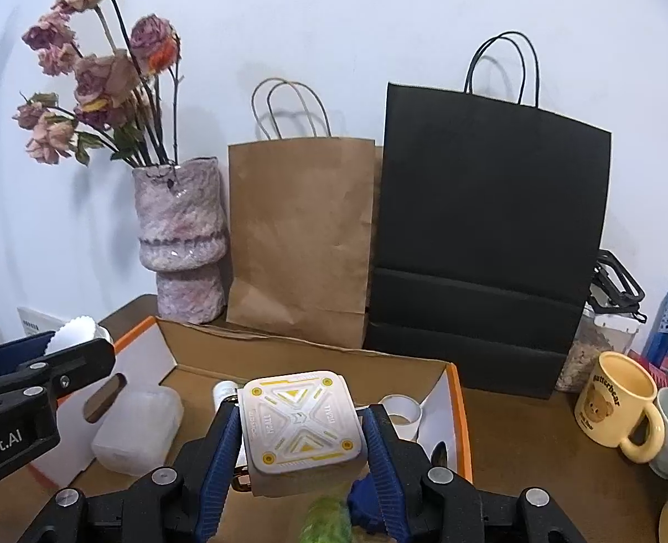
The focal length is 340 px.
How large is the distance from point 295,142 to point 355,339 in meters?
0.260

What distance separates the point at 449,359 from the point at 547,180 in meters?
0.229

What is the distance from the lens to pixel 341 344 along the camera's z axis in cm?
43.4

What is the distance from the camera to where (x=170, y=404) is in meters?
0.263

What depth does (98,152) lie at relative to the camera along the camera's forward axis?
0.529m

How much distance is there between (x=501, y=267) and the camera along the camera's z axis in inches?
12.94

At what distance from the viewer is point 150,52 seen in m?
0.258

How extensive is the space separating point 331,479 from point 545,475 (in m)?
0.276

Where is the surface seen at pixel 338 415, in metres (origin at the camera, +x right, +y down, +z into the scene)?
(0.002, 0.050, 0.111)

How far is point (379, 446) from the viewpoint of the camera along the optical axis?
0.282 ft

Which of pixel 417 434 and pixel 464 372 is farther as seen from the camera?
pixel 464 372

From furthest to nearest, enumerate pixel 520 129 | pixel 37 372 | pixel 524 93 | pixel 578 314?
1. pixel 524 93
2. pixel 578 314
3. pixel 520 129
4. pixel 37 372

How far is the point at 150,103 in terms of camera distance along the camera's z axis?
0.318m

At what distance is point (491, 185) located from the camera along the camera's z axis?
0.310 m

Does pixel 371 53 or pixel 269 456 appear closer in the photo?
pixel 269 456

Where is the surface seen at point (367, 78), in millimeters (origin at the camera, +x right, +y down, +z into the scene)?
(48, -256, 397)

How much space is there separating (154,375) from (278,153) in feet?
1.003

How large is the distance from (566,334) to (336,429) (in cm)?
34.5

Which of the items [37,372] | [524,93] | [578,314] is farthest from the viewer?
[524,93]

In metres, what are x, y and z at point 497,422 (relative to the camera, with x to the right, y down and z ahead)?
(0.183, 0.156, 0.314)

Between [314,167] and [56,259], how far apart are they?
0.728 meters

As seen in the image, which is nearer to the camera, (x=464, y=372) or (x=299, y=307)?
(x=464, y=372)

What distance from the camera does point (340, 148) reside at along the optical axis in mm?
387
